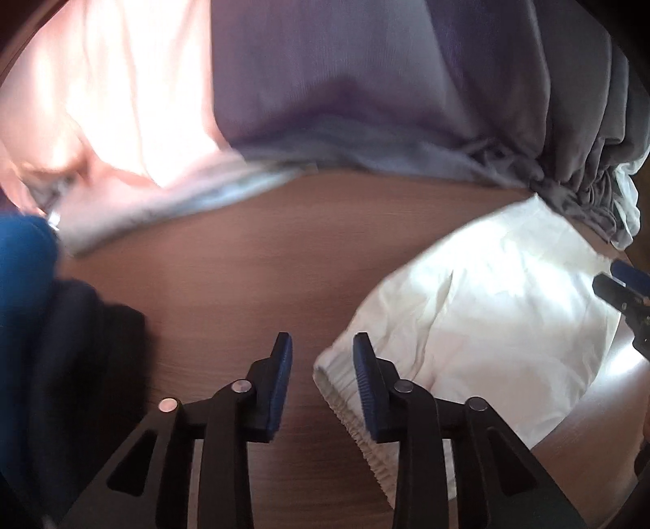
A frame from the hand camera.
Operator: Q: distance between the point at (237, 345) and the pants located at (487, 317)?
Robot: approx. 19.4 centimeters
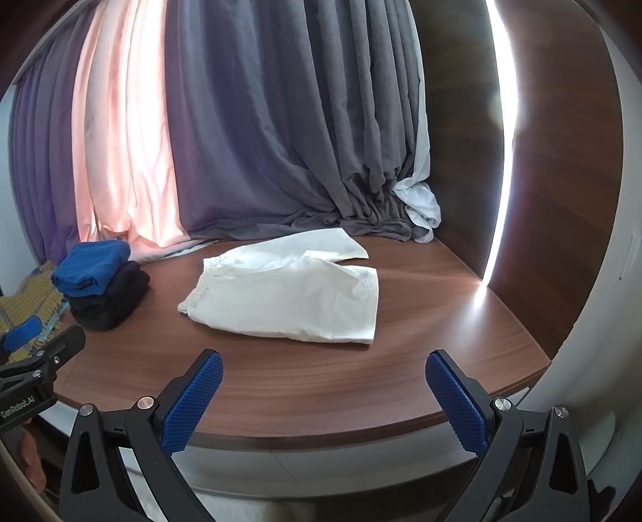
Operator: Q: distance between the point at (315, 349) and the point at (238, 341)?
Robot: approx. 13.8 centimeters
